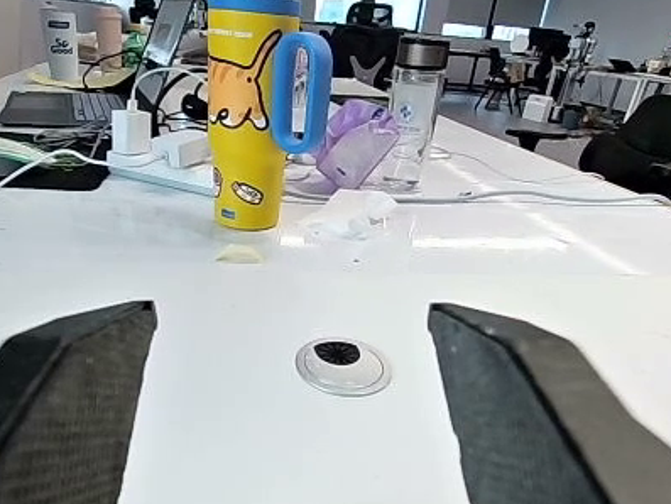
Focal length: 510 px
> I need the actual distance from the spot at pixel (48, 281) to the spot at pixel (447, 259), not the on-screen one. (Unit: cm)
34.8 cm
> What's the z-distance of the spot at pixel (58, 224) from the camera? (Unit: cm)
46.6 cm
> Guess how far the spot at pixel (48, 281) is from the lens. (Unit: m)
0.365 m
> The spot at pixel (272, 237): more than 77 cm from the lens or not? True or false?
false
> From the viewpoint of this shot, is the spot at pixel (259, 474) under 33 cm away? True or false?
true
